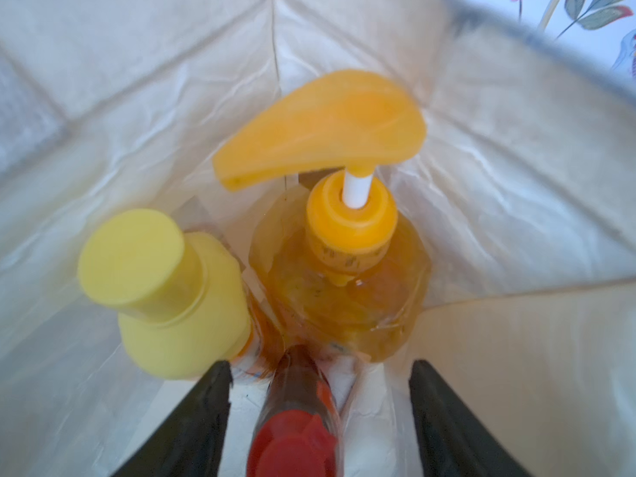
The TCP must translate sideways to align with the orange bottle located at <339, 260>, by 0.7 cm to the right.
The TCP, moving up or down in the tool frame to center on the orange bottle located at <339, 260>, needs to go 2.6 cm up.
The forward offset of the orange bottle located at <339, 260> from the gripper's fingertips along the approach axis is 2.7 cm.
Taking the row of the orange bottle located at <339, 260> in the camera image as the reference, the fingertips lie below it.
